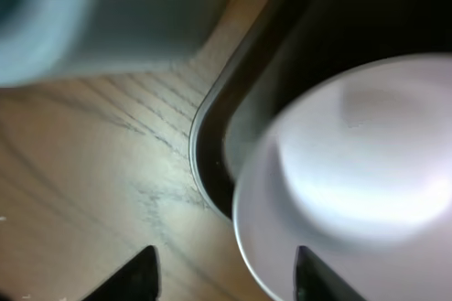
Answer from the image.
pre-approach gripper alignment for the dark brown rectangular serving tray located at column 314, row 37 ... Right: 4 cm, up: 7 cm.
the dark brown rectangular serving tray located at column 314, row 37 distance along gripper axis ... 7 cm.
